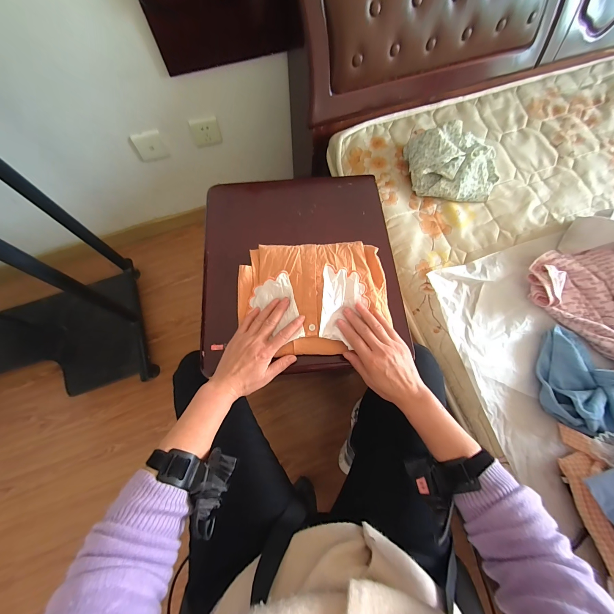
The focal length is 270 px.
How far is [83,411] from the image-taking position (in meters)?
1.016

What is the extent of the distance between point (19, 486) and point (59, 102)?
125.3 cm

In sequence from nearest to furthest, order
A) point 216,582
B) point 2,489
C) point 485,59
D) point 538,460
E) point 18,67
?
point 216,582 → point 538,460 → point 18,67 → point 485,59 → point 2,489

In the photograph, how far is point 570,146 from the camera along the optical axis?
80.2cm

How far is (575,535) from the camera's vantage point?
0.476m

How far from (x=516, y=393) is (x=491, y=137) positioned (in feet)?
2.432

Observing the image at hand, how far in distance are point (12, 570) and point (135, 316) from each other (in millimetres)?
881

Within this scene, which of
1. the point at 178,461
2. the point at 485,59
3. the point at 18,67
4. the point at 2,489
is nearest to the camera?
the point at 178,461

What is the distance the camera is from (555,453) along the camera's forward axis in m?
0.525

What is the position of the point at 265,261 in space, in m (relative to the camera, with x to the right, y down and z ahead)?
(-0.075, -0.083, 0.493)

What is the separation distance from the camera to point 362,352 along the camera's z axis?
0.420 meters

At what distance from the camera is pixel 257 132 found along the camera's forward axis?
3.214ft

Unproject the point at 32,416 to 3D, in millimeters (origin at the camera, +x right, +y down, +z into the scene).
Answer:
(-1024, 410, 1008)

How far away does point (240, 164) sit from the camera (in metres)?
1.051

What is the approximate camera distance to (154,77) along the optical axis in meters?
0.744

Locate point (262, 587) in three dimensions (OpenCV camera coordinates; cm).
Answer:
(-5.5, 34.8, 33.5)

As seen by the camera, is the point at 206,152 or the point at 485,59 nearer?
the point at 485,59

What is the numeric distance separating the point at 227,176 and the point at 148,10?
0.502 m

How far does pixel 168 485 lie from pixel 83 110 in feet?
3.369

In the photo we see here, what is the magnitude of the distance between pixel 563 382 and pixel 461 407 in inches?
8.22

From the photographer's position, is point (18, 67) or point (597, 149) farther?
point (597, 149)

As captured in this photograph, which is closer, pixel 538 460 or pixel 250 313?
pixel 250 313

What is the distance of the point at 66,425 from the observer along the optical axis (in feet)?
3.303
